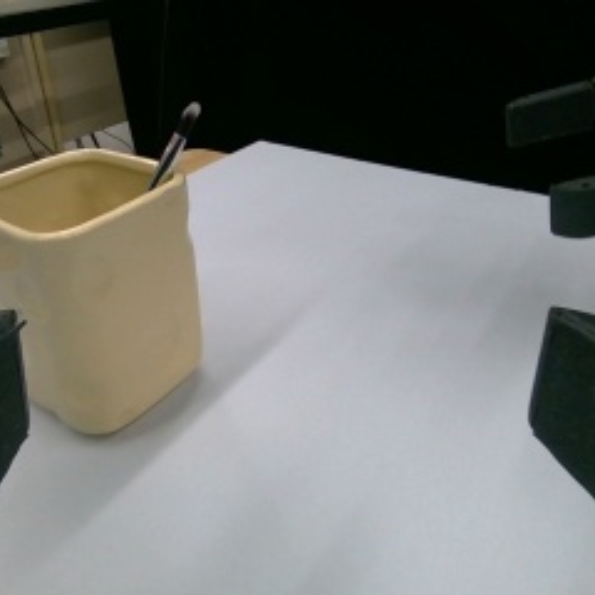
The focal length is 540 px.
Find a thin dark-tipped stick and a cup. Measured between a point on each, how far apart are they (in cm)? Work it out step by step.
Thin dark-tipped stick: pixel (174, 142), depth ≈ 22.8 cm
Cup: pixel (83, 286), depth ≈ 20.4 cm
Gap across the image ≈ 7.0 cm
Depth gap = 22.8 - 20.4 = 2.4 cm
Straight-line distance = √(gap across the image² + depth gap²) = √(7.0² + 2.4²) = 7.4 cm
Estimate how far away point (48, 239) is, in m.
0.192
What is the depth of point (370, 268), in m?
0.369
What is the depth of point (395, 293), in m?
0.343
